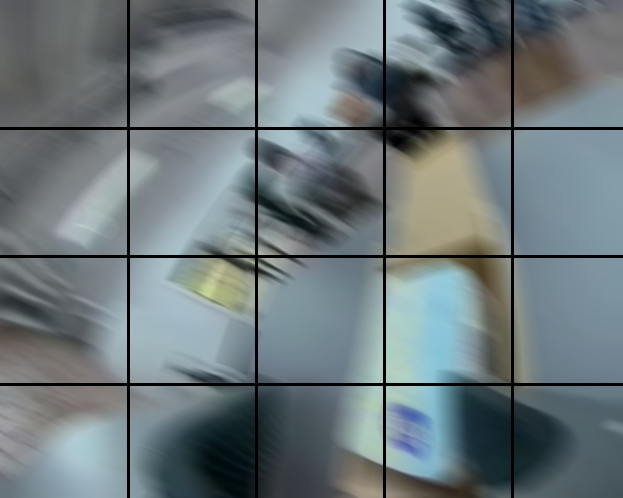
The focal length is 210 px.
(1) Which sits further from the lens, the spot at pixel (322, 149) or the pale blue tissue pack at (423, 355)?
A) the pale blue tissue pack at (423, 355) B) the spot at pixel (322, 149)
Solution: B
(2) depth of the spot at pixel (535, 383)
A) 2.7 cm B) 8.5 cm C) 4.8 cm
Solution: B
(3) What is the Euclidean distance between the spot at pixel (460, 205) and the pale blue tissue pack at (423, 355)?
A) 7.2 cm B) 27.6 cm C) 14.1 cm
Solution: C
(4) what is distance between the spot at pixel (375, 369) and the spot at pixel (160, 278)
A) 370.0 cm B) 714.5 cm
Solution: A
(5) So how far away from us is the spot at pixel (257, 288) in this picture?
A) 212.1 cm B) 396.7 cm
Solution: B
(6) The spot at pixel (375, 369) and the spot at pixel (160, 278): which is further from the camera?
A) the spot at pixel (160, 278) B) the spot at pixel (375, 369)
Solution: A
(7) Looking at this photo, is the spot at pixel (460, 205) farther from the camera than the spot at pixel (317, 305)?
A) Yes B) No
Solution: B
